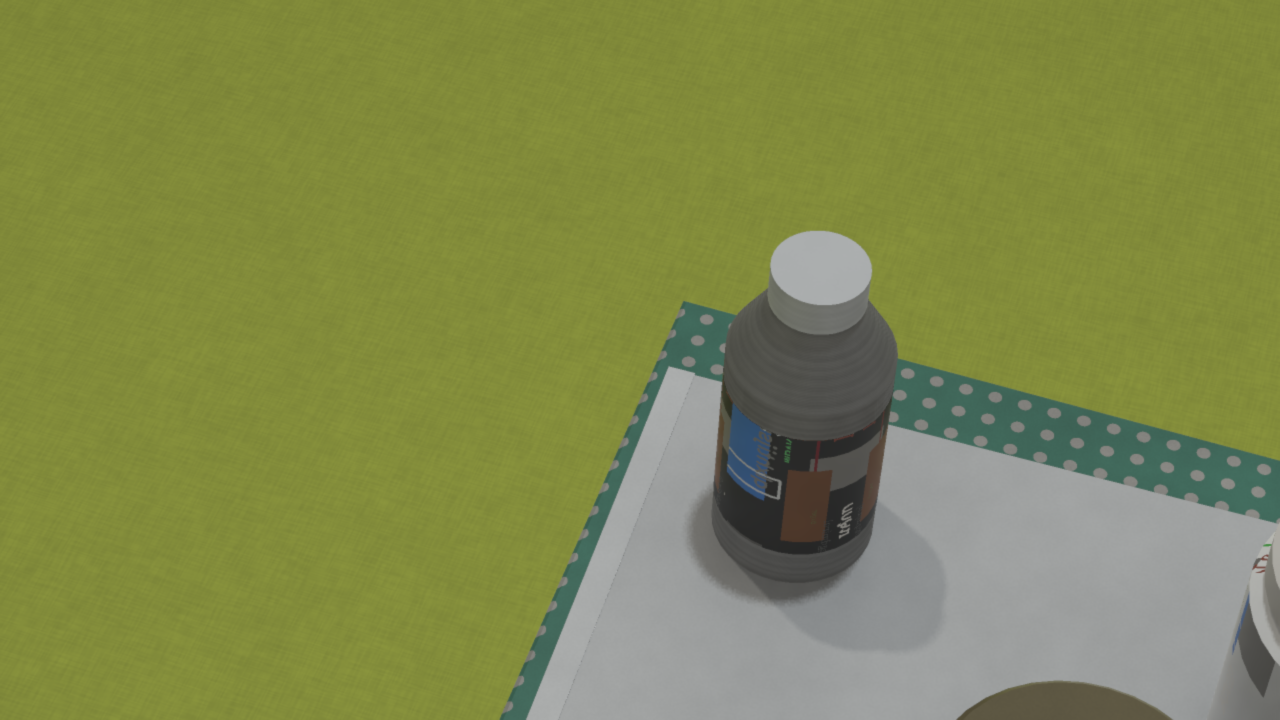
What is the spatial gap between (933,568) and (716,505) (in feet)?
0.238

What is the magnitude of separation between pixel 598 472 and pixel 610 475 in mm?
870

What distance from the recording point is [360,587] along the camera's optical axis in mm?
2148

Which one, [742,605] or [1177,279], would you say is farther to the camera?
[1177,279]

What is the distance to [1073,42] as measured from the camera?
100.11 inches

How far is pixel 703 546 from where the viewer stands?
985 millimetres

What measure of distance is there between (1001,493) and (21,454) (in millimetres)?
1338

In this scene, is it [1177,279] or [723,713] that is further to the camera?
[1177,279]

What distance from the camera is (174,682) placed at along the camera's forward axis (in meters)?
2.090

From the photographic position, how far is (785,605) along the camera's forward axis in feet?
3.185

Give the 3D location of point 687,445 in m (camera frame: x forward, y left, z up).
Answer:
(1.013, -0.016, -0.028)

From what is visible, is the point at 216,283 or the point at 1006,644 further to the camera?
the point at 216,283

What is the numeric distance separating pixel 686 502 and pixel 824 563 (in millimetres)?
53

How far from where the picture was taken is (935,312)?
233.8 centimetres

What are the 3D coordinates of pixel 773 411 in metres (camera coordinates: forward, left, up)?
(0.918, -0.040, -0.015)

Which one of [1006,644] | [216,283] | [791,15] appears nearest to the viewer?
[1006,644]

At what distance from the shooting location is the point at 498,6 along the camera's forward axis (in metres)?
2.548

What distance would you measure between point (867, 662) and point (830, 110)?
61.15 inches

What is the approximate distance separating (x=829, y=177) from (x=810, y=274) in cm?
153.5

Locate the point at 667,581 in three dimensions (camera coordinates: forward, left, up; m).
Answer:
(0.976, -0.009, -0.071)

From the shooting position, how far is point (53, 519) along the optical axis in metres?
2.179

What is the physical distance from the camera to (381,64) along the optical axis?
2.497m

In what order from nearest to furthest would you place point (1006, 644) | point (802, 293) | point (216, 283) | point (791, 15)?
point (802, 293) < point (1006, 644) < point (216, 283) < point (791, 15)
